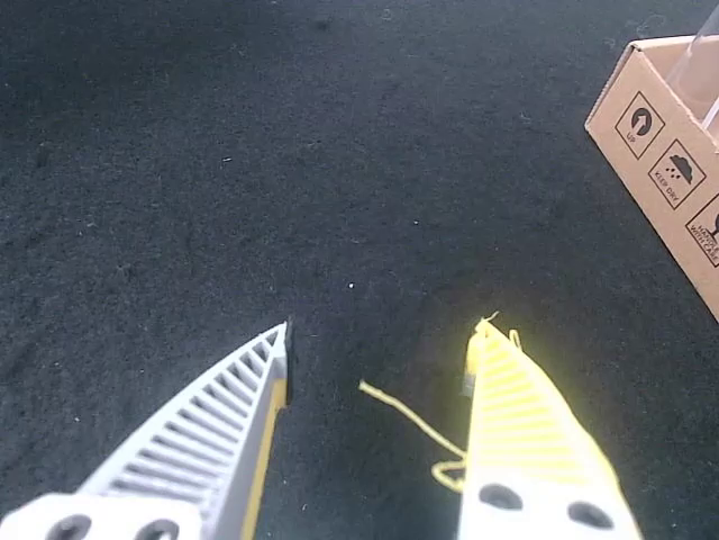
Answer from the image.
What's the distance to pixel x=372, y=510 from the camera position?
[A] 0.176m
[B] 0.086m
[A] 0.176m
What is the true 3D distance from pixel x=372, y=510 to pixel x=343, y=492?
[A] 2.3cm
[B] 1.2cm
[B] 1.2cm
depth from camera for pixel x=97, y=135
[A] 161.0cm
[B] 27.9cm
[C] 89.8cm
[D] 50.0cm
[B] 27.9cm
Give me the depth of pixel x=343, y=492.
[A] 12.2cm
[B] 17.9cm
[B] 17.9cm
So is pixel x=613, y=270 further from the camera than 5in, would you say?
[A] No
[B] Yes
[B] Yes
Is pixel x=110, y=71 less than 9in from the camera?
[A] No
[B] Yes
[A] No
